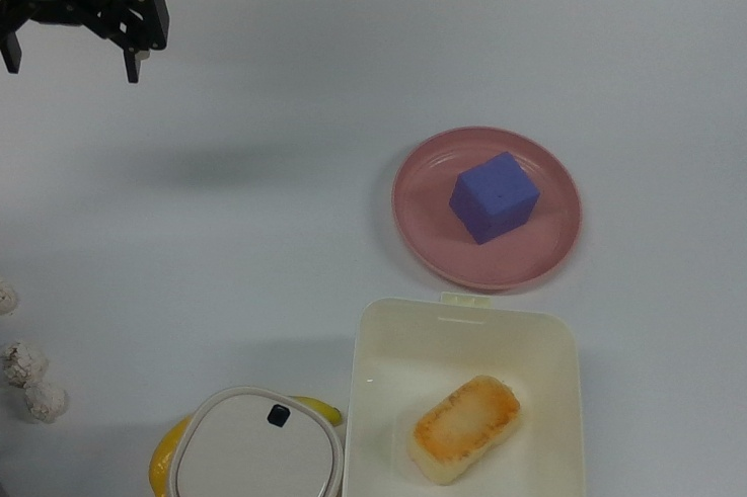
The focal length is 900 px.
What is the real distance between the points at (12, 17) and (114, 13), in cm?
7.1
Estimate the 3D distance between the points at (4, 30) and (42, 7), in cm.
4.3
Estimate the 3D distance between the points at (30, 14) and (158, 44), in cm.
9.2
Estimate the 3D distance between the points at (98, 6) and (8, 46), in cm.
9.5
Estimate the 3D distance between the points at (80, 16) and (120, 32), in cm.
3.5
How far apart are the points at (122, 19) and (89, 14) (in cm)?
4.1
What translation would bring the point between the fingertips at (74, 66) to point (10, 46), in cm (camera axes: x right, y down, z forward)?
-4.2, -0.8, -2.7
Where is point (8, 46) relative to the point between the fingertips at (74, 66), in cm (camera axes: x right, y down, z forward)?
-4.3, -0.7, -3.1
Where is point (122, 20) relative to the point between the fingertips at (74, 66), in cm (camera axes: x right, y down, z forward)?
4.5, -2.2, -4.3
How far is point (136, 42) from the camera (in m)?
0.670
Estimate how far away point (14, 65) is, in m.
0.703
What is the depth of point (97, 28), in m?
0.646
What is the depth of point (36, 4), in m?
0.625
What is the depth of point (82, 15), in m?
0.630
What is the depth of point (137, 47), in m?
0.670
